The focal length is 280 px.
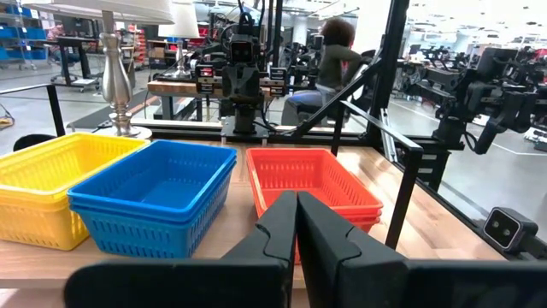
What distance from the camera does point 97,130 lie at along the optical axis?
0.674 meters

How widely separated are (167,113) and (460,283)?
6.616 feet

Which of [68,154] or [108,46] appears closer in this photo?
[68,154]

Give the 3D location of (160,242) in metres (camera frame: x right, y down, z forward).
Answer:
(-0.106, 0.079, 0.253)

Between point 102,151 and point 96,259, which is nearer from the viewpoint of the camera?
point 96,259

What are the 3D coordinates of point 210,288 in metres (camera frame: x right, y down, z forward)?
(-0.008, 0.016, 0.034)

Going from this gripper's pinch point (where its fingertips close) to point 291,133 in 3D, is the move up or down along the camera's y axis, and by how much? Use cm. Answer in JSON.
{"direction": "up", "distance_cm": 8.2}

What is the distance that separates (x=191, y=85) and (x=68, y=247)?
5.321 ft

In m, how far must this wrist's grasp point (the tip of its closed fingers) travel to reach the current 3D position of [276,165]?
0.373

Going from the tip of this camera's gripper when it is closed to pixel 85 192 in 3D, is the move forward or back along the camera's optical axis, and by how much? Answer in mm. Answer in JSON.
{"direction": "forward", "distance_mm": 152}

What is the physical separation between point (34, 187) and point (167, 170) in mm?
152

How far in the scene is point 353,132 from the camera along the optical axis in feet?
2.781

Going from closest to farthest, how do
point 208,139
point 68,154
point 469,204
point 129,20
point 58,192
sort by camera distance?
point 58,192 → point 68,154 → point 129,20 → point 208,139 → point 469,204

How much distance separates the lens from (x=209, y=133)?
2.521 ft

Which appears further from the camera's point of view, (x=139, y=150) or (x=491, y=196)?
(x=491, y=196)

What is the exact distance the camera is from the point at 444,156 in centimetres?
81.1

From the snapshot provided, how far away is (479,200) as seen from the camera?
7.847 ft

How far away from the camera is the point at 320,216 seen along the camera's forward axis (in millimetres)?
81

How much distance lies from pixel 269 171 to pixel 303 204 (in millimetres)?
394

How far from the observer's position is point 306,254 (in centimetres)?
8.5

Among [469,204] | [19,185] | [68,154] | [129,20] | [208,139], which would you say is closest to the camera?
[19,185]

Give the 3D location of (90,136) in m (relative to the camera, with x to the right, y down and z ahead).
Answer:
(-0.258, -0.028, 0.382)

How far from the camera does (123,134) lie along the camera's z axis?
0.630 m

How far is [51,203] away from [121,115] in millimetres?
423

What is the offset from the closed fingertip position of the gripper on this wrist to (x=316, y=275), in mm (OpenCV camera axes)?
(1, 14, -34)

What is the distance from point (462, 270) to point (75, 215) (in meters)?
0.331

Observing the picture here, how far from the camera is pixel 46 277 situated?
243mm
